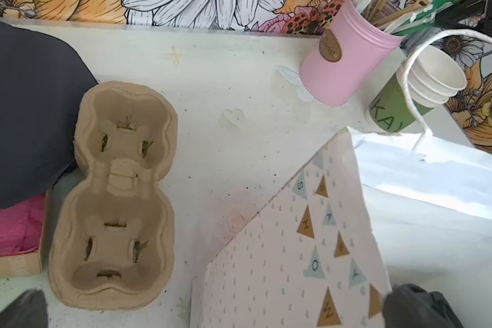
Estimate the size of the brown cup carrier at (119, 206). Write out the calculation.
Actual size ≈ 21.6 cm
Endpoints: (103, 310), (140, 85)
Apparent size = sqrt((140 - 103)^2 + (310 - 85)^2) = 228 px
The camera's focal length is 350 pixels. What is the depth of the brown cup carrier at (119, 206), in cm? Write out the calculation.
Distance from the camera = focal length * actual size / apparent size = 350 * 21.6 / 228 = 33.2 cm
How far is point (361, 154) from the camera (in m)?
0.20
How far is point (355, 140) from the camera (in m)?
0.19
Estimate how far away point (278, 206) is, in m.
0.23
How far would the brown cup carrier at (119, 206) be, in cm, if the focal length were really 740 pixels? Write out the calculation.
Distance from the camera = focal length * actual size / apparent size = 740 * 21.6 / 228 = 70.1 cm
